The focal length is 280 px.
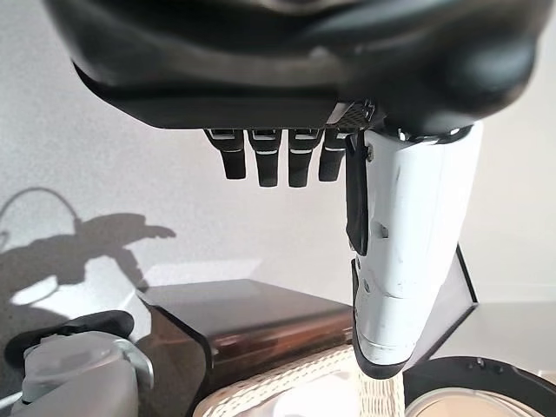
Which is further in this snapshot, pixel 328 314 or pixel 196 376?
pixel 328 314

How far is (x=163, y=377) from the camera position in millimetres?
572

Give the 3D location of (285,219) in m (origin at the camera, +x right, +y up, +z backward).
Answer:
(-0.007, -0.047, -0.870)

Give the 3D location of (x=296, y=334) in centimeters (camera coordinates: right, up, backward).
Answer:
(1.2, -17.6, -37.9)

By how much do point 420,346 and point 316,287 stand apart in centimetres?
62.0

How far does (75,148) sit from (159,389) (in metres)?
0.517

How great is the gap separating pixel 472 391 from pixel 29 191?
868 mm

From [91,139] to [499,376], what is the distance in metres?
0.924

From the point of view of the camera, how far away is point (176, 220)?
2.179ft

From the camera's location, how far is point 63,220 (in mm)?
531

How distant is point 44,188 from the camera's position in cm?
52.4

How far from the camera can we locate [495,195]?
4.524 feet

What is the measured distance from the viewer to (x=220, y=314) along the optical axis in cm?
41.4

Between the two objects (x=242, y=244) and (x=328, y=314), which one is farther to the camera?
(x=242, y=244)

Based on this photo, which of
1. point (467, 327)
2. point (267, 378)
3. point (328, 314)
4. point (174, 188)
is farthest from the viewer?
point (467, 327)

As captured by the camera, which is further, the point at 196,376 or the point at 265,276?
the point at 265,276

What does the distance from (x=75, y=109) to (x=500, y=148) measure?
1.630m

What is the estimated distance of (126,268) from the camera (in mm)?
578

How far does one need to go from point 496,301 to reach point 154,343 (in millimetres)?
1654

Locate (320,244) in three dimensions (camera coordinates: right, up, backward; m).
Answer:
(0.110, -0.136, -0.943)

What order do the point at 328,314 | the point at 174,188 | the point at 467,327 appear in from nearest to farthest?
the point at 328,314, the point at 174,188, the point at 467,327

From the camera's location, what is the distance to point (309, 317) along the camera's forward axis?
41.7cm

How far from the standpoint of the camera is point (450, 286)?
1435mm
